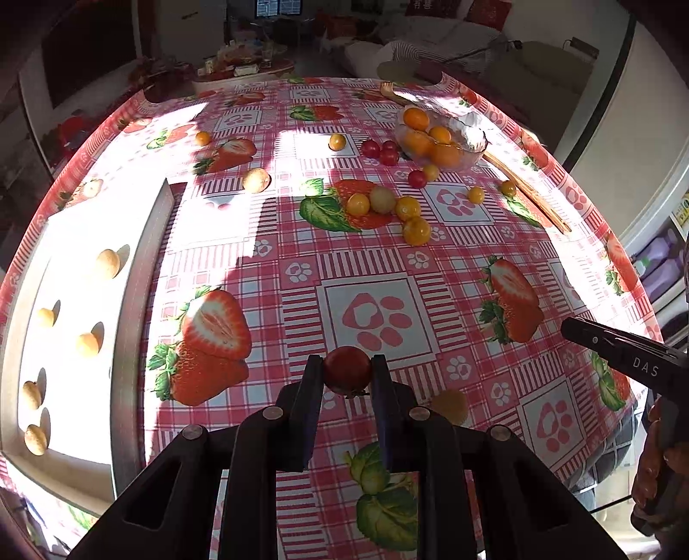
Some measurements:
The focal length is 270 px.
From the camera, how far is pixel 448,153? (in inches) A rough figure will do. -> Its depth is about 10 in.
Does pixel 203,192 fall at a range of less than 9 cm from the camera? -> No.
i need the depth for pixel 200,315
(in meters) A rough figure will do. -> The depth is 0.17 m.
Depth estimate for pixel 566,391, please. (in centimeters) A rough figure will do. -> 16 cm.
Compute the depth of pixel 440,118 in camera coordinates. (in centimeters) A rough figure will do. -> 31 cm from the camera.
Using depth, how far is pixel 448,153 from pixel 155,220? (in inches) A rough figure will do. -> It comes to 12 in.
